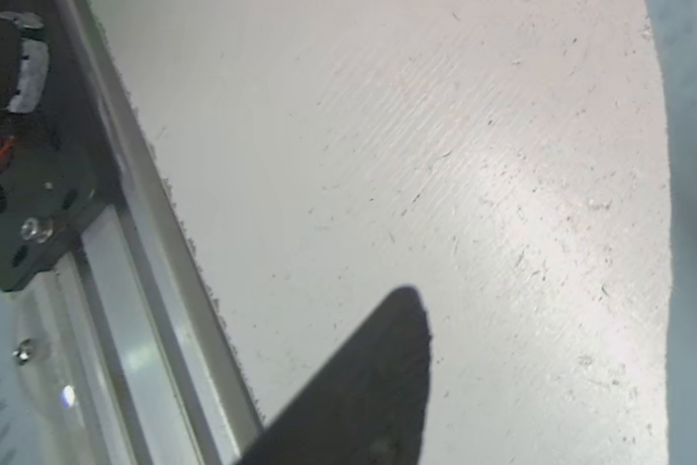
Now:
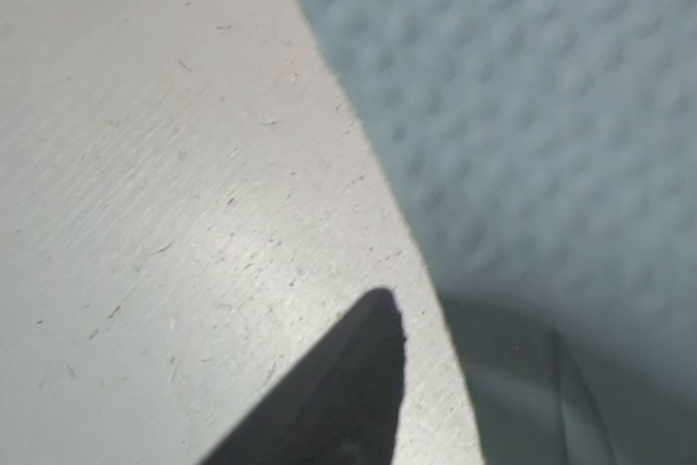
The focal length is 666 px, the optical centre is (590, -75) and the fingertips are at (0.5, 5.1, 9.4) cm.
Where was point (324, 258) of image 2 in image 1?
[557, 173]
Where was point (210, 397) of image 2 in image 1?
[479, 268]
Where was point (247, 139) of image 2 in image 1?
[500, 75]
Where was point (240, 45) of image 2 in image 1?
[493, 1]
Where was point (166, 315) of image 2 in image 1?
[449, 204]
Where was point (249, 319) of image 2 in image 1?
[504, 213]
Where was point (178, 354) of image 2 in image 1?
[458, 234]
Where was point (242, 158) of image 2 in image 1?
[497, 90]
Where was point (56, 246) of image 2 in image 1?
[378, 146]
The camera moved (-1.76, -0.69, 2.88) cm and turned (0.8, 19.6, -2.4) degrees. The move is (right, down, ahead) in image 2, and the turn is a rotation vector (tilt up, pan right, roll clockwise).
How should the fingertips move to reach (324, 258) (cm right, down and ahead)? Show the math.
Match in image 1: (557, 173)
Lens distortion: small
With the camera's turn undone = (557, 173) rotated by (-0.8, -19.6, 2.4) degrees = (302, 198)
Shift in y = 198 − 258 = -60 px
Pixels from centre = 198 − (-75) = 273 px
Depth = (focal length × move down − pixels from centre × move ahead) / shift = (666 × (-0.69) − 273 × 2.88) / (-60) = (-459.54 − 786.24) / (-60) = -1245.78 / (-60) = 20.8 cm
Right of the camera ≈ -8.4 cm
Down from the camera ≈ 9.7 cm
Offset = (right, down, depth) − fingertips = (-8.4, 9.7, 20.8) − (0.5, 5.1, 9.4) = (-8.9, 4.6, 11.4) cm
Between the fingers? no
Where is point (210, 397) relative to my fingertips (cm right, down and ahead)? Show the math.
Match in image 1: (479, 268)
Lens distortion: small
With the camera's turn undone = (479, 268) rotated by (-0.8, -19.6, 2.4) degrees = (200, 316)
Shift in y = 316 − 397 = -81 px
Pixels from centre = 316 − (-75) = 391 px
Depth = (focal length × move down − pixels from centre × move ahead) / shift = (666 × (-0.69) − 391 × 2.88) / (-81) = (-459.54 − 1126.08) / (-81) = -1585.62 / (-81) = 19.6 cm
Right of the camera ≈ -11.3 cm
Down from the camera ≈ 13.0 cm
Offset = (right, down, depth) − fingertips = (-11.3, 13.0, 19.6) − (0.5, 5.1, 9.4) = (-11.8, 7.9, 10.2) cm
Between the fingers? no
